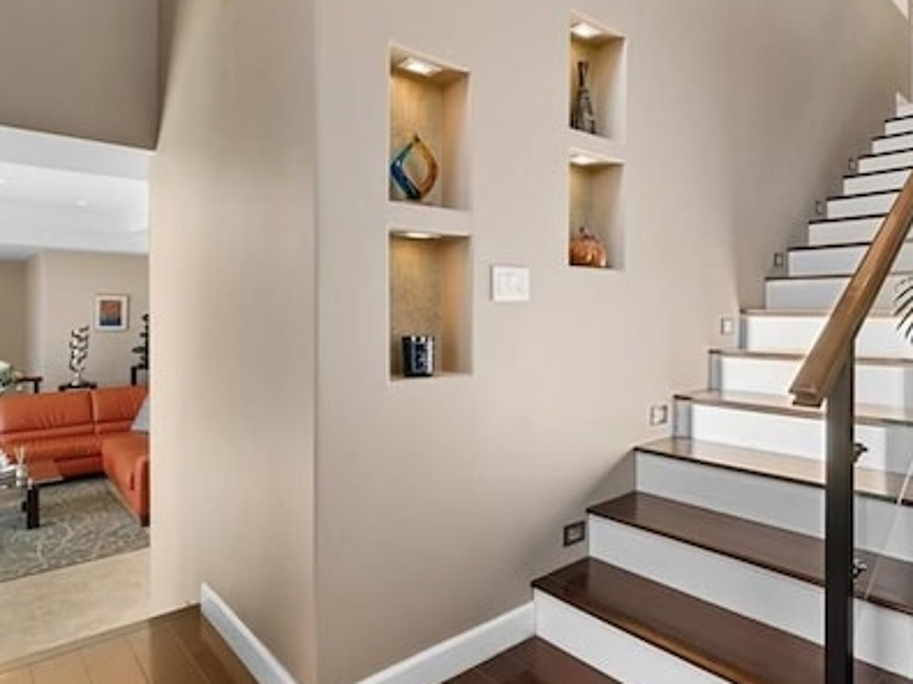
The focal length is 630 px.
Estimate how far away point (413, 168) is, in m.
2.100
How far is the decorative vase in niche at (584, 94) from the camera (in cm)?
262.7
